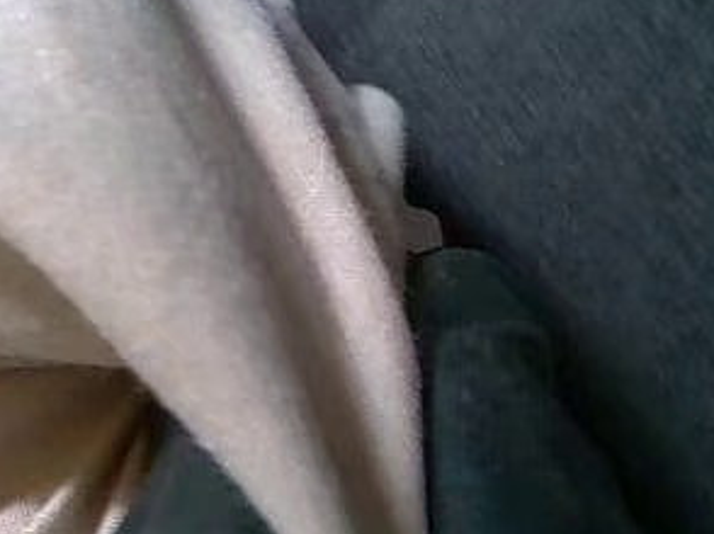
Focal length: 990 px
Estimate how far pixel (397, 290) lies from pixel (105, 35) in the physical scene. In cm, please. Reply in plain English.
Measured in 3D, the distance from pixel (105, 35) to pixel (397, 290) is 2.7cm.
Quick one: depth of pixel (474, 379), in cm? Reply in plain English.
From the look of it, pixel (474, 379) is 6.5cm from the camera.
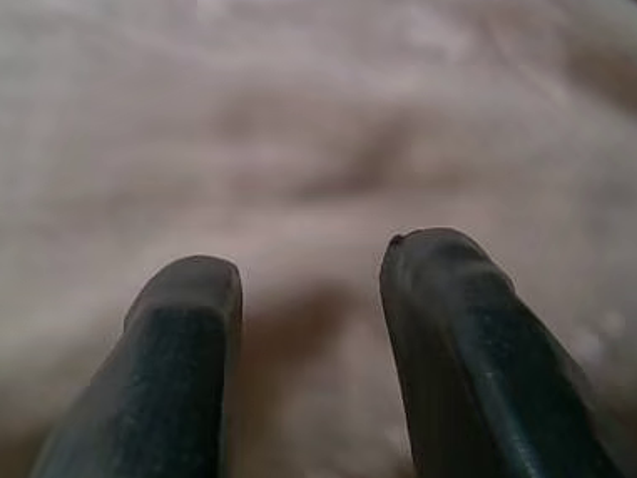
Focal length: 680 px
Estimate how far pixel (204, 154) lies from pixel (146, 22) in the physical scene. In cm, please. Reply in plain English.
Measured in 3D, the distance from pixel (146, 22) to pixel (204, 154) is 4.0cm.
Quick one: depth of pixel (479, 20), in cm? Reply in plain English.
From the look of it, pixel (479, 20) is 19.6cm from the camera.
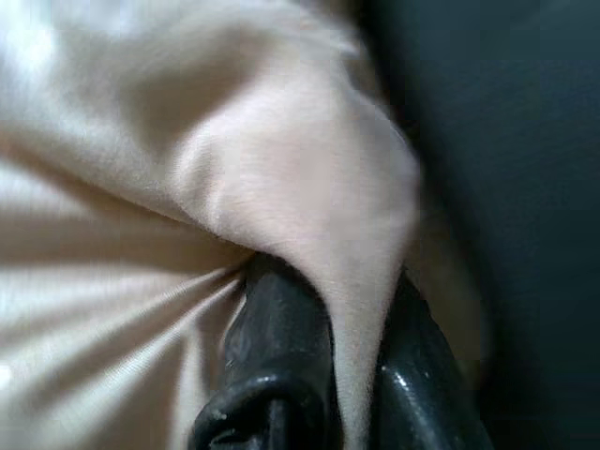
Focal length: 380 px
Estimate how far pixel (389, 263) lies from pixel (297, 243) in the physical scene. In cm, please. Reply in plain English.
Measured in 3D, the distance from pixel (297, 243) to pixel (389, 263) is 1.5cm.
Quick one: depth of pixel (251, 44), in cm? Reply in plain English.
From the look of it, pixel (251, 44) is 6.8cm from the camera.
